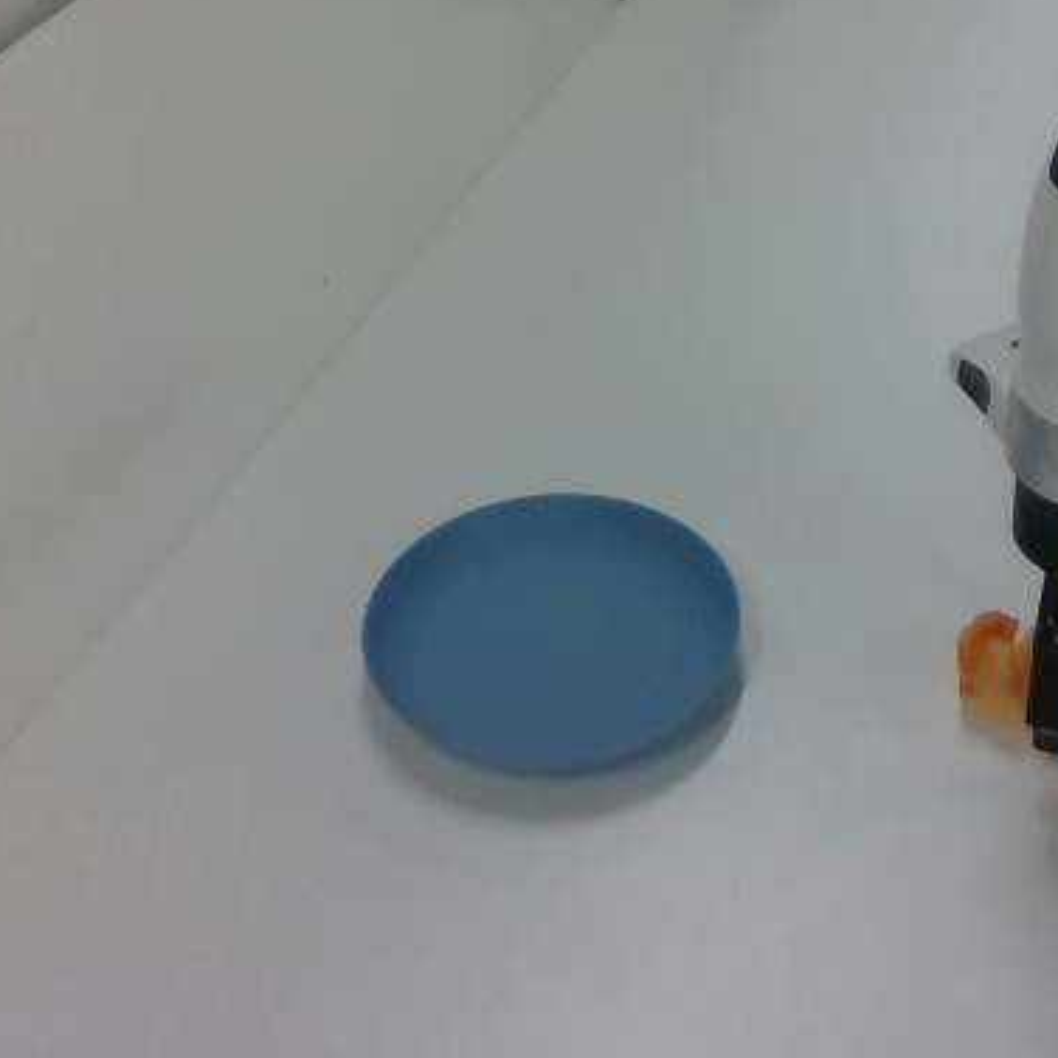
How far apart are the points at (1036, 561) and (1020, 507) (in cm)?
2.8
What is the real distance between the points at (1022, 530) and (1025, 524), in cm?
0.5
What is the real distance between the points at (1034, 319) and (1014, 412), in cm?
6.3
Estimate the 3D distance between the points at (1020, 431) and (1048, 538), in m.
0.062
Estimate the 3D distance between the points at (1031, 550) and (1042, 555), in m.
0.007
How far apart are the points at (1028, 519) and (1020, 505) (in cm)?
0.9
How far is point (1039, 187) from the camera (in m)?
0.733
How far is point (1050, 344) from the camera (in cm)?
75.1
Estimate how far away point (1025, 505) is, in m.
0.833
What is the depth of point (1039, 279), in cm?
74.1
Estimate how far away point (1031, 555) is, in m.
0.844
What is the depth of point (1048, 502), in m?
0.820
